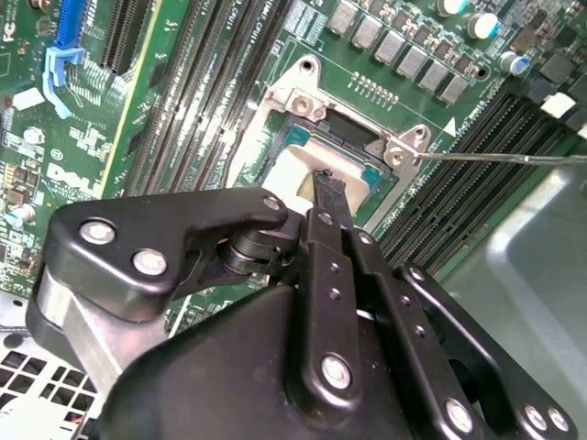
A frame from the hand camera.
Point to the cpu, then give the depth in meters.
x=295, y=167, 0.158 meters

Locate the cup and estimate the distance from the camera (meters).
No cup in view, so I can't say.

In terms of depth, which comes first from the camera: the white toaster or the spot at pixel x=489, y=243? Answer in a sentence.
The camera can't see the white toaster from here.

